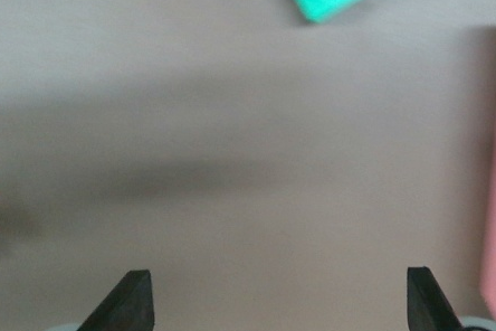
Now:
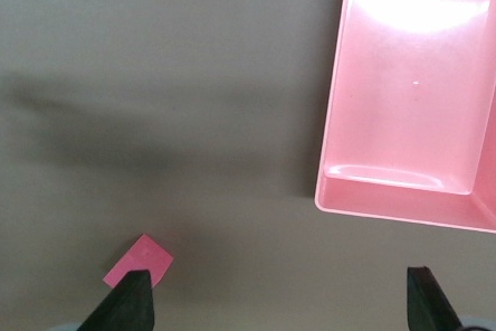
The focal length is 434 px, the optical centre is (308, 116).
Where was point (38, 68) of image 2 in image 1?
[103, 204]
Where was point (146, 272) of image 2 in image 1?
on the gripper
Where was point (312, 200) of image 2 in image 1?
hidden
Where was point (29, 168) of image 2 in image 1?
hidden
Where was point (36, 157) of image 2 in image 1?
hidden
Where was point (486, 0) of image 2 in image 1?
out of view
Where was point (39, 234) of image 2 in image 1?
out of view
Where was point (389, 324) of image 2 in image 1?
out of view
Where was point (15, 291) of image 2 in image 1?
out of view
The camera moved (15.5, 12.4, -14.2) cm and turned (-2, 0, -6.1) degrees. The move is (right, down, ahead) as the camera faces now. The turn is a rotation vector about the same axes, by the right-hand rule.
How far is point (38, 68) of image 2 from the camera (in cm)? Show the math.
Same point in image 1: (103, 204)
Lens distortion: small
Corrected for the turn = (103, 204) rotated by (2, 0, 6.1) degrees = (97, 166)
Disparity in y = 166 - 68 = 98 px
Pixels from centre = 166 - 116 = 50 px
Depth = (focal length · move down - pixels from centre · move ahead) / disparity = (434 · 12.4 - 50 · (-14.2)) / 98 = (5381.6 - (-710)) / 98 = 6091.6 / 98 = 62.2 cm
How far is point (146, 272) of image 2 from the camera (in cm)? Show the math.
Same point in image 1: it moves with the camera, so can't triangulate
Depth by eye ≈ 15.1 cm
